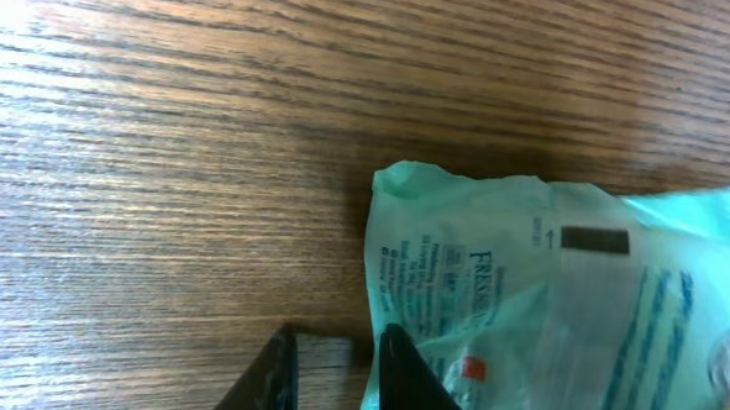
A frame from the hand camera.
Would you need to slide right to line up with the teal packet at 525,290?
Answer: Yes.
